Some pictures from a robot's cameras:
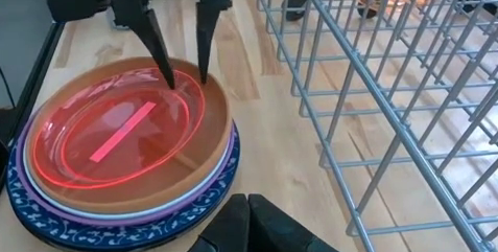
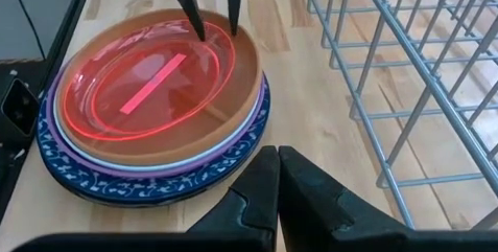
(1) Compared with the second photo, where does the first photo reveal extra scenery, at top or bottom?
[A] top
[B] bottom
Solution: A
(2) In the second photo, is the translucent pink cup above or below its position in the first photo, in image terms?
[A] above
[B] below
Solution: A
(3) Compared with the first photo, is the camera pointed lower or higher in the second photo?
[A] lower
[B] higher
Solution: A
